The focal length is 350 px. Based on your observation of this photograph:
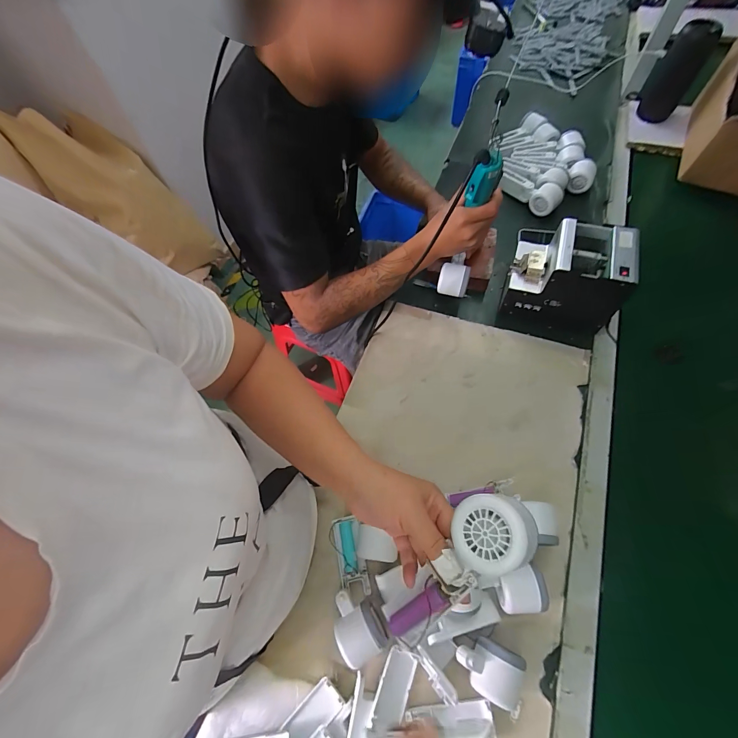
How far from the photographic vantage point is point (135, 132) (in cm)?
117.5

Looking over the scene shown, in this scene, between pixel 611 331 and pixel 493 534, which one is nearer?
pixel 493 534

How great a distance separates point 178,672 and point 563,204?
3.230 ft

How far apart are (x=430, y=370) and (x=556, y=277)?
10.08 inches

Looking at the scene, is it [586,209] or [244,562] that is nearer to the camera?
[244,562]

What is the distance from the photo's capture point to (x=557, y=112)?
989 millimetres

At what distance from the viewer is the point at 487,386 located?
2.059 feet

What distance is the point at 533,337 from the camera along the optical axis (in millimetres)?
666

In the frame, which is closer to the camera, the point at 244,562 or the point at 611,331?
the point at 244,562

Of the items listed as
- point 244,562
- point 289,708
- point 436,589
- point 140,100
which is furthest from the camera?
point 140,100

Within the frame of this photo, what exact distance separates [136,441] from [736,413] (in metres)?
0.846

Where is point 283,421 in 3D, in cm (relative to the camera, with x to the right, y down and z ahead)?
(-7.9, 4.9, 32.2)

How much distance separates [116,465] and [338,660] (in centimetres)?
44.9

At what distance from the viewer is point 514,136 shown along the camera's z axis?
2.815 feet

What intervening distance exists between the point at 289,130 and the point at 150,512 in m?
0.550

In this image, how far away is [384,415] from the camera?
618 millimetres

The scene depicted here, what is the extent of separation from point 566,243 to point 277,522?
1.975ft

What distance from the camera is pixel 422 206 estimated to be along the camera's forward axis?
30.46 inches

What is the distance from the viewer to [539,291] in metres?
0.616

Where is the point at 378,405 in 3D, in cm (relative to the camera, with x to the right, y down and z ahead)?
(1.7, 6.5, 62.4)

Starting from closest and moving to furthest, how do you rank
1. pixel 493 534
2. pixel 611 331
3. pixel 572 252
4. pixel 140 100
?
pixel 493 534
pixel 572 252
pixel 611 331
pixel 140 100

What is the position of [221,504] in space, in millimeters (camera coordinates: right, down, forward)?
(-93, 86, 220)

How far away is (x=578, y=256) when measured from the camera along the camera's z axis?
1.928ft
